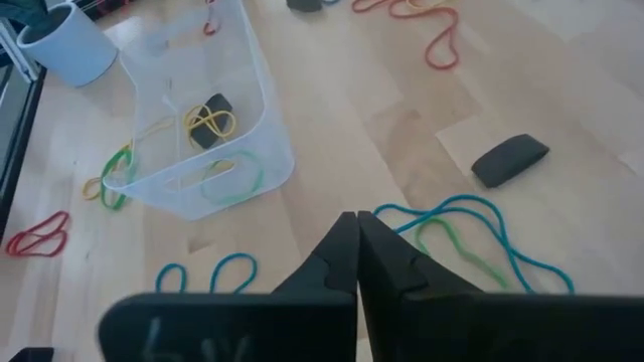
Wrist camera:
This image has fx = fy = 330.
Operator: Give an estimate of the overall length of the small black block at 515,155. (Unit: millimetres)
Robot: ~49mm
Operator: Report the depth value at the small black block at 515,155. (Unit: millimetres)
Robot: ~230mm
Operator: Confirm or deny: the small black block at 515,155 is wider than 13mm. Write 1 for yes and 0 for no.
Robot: 1
